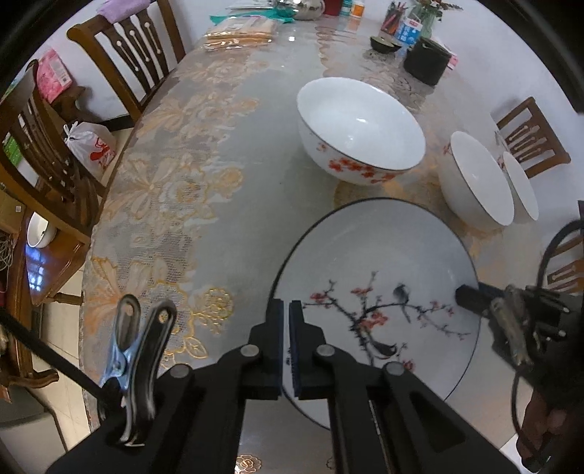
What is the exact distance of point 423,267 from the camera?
0.518 ft

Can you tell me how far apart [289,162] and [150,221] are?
15.1 cm

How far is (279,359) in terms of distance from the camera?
7.8 centimetres

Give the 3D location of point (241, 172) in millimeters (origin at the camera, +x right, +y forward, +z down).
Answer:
(-41, 209, -76)

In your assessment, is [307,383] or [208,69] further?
[208,69]

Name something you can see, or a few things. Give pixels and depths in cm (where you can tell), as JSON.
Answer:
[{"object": "large white bowl", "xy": [361, 127], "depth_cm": 21.0}, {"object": "table", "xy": [204, 175], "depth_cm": 20.5}, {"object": "black container", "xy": [427, 60]}, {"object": "pencil cup", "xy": [394, 18]}, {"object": "white plate", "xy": [379, 263], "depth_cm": 15.7}]

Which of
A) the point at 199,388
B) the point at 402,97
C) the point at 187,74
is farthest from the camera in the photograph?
the point at 402,97

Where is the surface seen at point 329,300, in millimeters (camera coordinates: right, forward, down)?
(31, 145, 35)

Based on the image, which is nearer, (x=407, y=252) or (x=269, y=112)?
(x=407, y=252)

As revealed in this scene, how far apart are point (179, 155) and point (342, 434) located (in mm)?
260

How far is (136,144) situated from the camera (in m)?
0.213

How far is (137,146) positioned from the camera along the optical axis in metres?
0.212

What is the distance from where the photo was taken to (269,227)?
0.640 ft

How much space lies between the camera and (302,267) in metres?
0.135

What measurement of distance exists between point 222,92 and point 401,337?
34.8cm

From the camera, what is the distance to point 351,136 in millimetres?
210

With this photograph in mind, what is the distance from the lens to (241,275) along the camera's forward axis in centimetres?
18.2

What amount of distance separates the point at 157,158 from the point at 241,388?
244 millimetres
